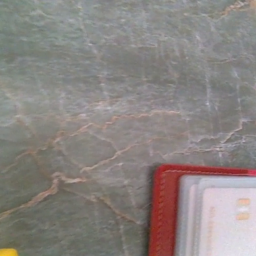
Prompt: Give the lateral move that would center the gripper on the pale credit card at pixel <238, 247>. I need it in mm. Tell me briefly.
Response: Should be 51 millimeters right.

Prompt: What's the forward offset of the pale credit card at pixel <238, 247> from the fingertips along the tool axis in mm? Answer in a sentence.
Response: That'd be 39 millimeters.

